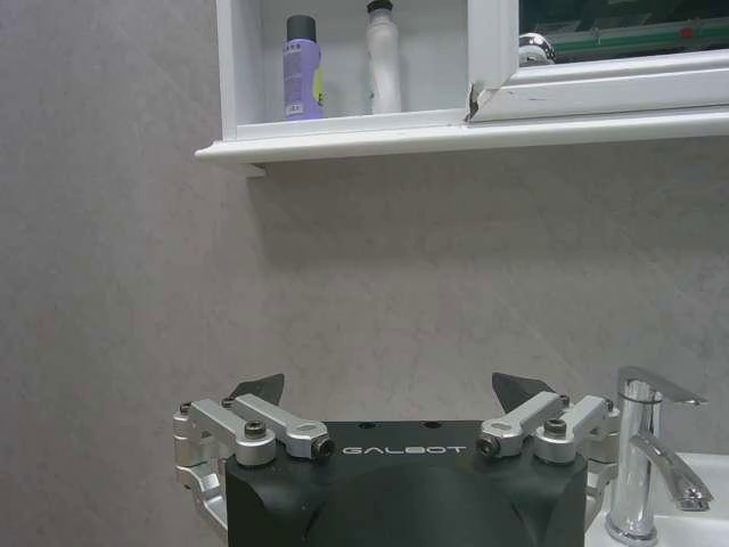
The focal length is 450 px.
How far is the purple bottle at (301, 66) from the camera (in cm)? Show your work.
True size ≈ 3.9 cm
Endpoints: (284, 68), (319, 66)
Size in pixels = √((319 - 284)² + (68 - 66)²) = 35 px
Depth = focal length · true size / size in pixels = 450 · 3.9 / 35 = 50.1 cm
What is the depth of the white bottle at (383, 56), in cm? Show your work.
True size ≈ 3.4 cm
Endpoints: (369, 57), (398, 56)
Size in pixels = √((398 - 369)² + (57 - 56)²) = 29 px
Depth = focal length · true size / size in pixels = 450 · 3.4 / 29 = 52.8 cm
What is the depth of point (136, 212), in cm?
62.6
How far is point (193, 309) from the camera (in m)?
0.626
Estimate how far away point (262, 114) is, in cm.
56.1
